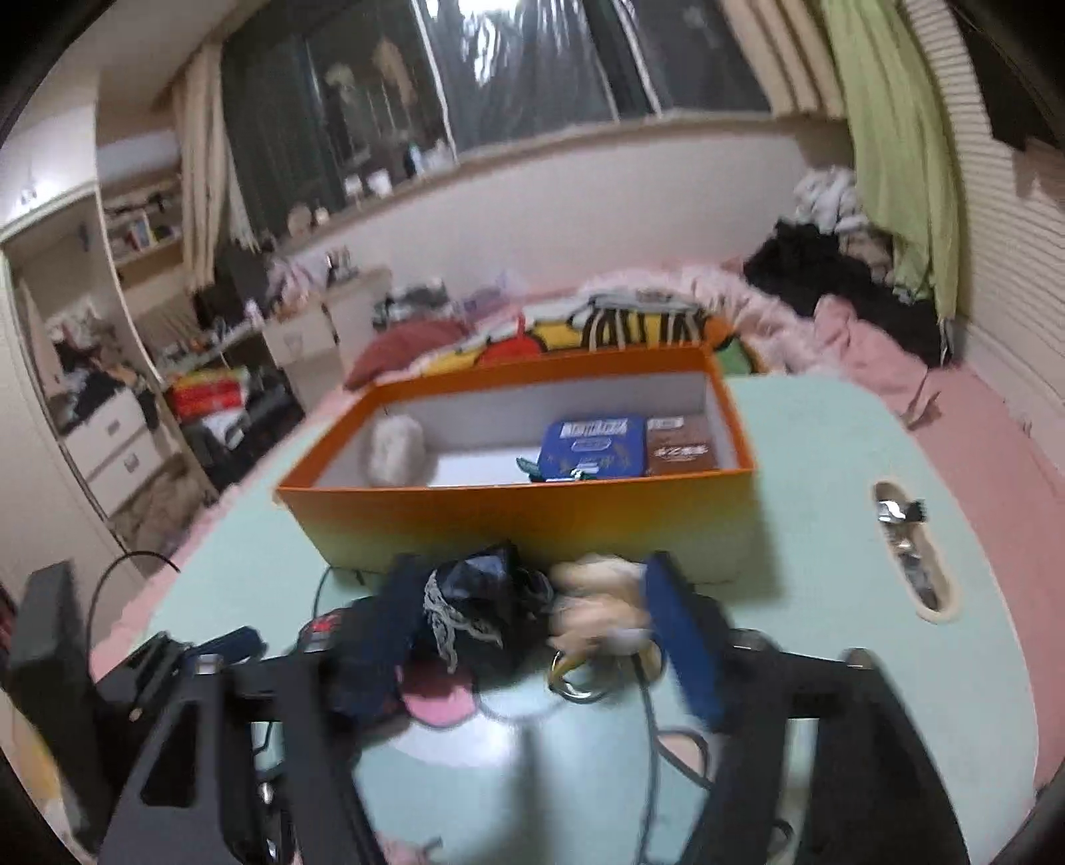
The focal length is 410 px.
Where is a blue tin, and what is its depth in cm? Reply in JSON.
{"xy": [594, 446], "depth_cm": 24.9}
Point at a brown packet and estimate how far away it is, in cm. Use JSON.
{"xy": [681, 452], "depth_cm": 22.9}
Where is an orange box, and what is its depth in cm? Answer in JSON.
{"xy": [533, 513], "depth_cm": 17.3}
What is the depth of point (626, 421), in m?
0.266
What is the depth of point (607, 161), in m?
1.085
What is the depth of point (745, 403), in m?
0.298
